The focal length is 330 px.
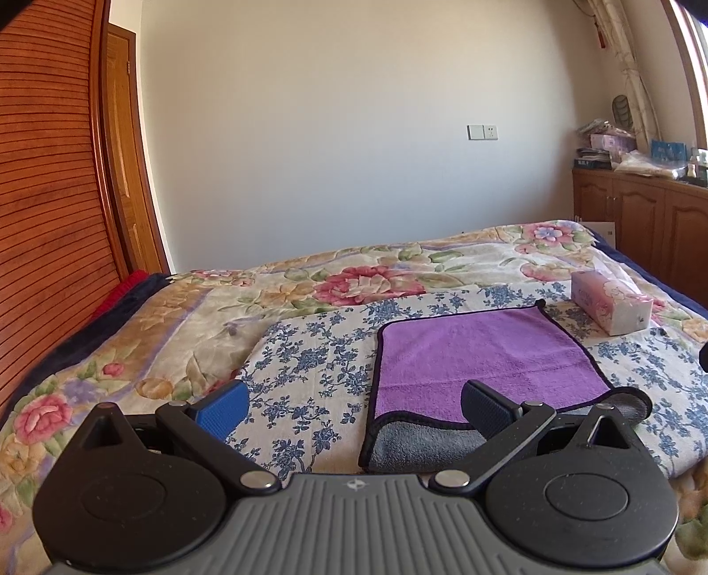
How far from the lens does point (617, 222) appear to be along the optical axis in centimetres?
126.6

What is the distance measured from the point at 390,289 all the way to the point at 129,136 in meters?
1.802

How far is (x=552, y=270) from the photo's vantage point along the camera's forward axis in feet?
2.335

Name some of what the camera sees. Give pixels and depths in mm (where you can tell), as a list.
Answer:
- blue-flowered cloth [319,354]: 504 mm
- cluttered wooden cabinet [655,212]
- pink tissue box [611,303]: 387 mm
- grey underside [421,447]: 268 mm
- floral bedspread [354,274]: 897 mm
- wooden wardrobe [48,199]

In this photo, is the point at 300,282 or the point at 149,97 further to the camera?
the point at 149,97

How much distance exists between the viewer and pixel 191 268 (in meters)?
1.898

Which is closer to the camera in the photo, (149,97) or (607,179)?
(607,179)

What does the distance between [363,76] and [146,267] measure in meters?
1.608

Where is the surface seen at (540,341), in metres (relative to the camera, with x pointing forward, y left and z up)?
(0.422, -0.263, -0.051)

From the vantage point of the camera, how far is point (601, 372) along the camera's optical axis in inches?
12.81

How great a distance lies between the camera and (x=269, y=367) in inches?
19.04

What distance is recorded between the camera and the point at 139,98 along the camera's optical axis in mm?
1392

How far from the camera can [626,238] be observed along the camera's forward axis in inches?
48.02

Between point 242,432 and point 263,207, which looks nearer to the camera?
point 242,432

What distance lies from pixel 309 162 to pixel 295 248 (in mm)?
500

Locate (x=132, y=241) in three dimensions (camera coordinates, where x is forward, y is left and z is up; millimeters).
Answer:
(1492, 1244, 360)

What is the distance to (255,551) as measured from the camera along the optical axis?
4.0 cm

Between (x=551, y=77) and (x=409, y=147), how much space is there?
3.454 ft
